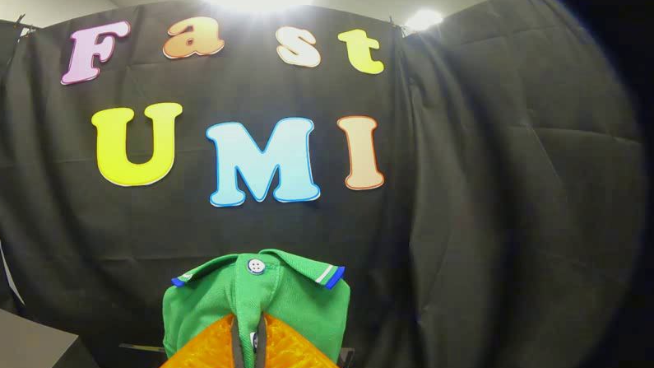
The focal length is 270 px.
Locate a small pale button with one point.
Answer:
(257,265)

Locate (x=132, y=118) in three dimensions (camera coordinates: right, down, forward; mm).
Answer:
(-612, -266, 688)

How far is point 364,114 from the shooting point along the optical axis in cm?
99.5

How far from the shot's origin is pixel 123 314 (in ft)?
2.100

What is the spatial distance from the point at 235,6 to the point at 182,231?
1.007 m

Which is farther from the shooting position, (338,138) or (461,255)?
(338,138)

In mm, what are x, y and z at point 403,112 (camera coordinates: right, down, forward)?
(332, -339, 1063)

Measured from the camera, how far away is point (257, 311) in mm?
123

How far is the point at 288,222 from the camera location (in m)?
0.843

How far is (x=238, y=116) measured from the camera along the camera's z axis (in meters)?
0.807

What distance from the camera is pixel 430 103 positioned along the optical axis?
1.012 metres

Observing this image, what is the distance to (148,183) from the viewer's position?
70.5 cm

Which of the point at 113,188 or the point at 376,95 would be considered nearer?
the point at 113,188

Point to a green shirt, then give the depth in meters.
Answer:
(257, 302), 0.128 meters

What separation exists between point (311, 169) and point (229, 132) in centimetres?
29.3

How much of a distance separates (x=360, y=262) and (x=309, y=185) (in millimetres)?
402

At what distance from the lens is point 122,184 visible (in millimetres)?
668

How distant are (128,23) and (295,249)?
1.191 metres
